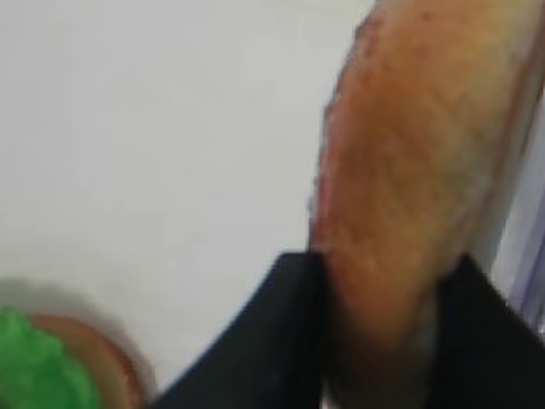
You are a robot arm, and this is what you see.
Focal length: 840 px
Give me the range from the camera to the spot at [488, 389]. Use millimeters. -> It's 81 mm away.
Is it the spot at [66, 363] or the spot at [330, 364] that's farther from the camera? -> The spot at [66, 363], by depth.
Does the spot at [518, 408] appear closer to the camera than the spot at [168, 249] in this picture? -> yes
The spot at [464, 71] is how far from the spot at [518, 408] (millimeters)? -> Roughly 42 mm in a straight line.
